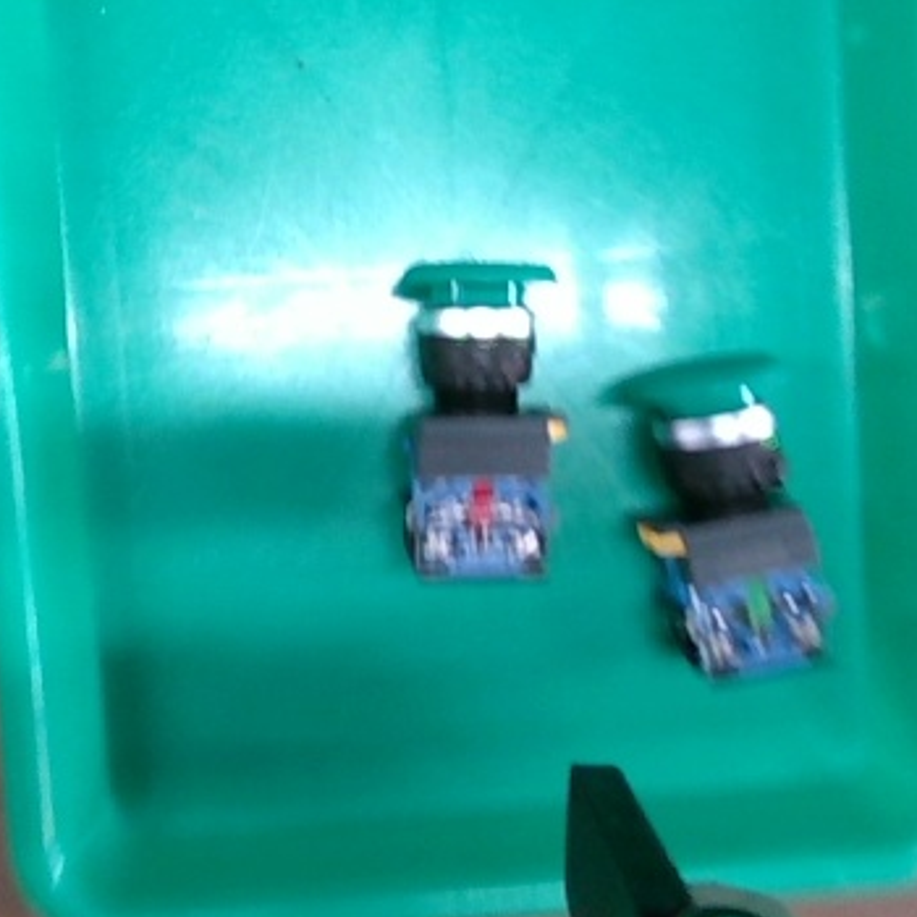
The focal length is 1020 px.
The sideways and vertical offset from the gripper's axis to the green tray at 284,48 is 0.5cm left and 14.6cm up.
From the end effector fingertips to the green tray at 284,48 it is 19.1cm.
